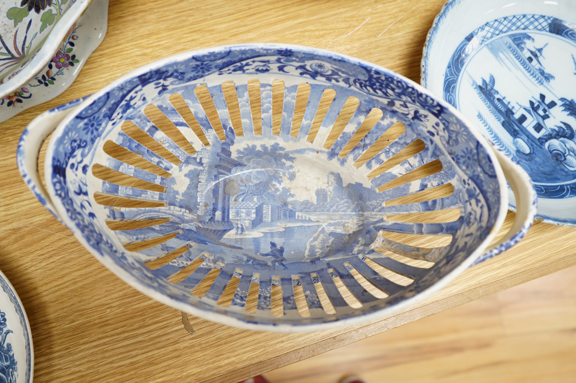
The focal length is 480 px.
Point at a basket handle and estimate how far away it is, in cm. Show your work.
Position in the image: (34, 147)
Endpoints: (34, 195), (51, 109)
Span in the image = √((51 − 34)² + (195 − 109)²) = 88 px
Actual span ≈ 3.8 cm
Distance = focal length × actual span / span in the image = 480 × 3.8 / 88 = 20.7 cm
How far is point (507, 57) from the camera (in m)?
0.31
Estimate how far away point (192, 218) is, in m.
0.28
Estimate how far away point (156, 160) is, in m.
0.28
